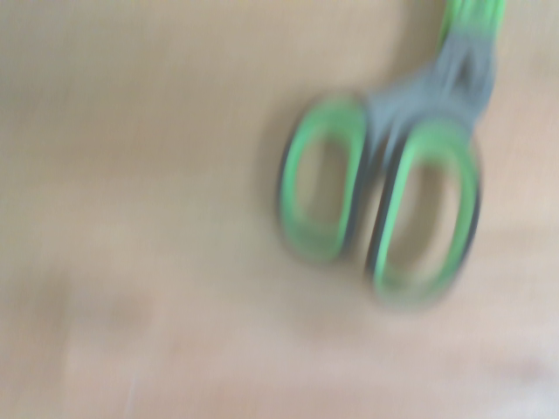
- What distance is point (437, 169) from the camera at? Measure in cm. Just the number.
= 23.5
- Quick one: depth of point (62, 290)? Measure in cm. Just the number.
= 23.2
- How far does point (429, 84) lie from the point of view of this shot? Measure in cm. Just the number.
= 22.0
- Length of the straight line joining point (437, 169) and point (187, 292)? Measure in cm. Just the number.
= 12.3
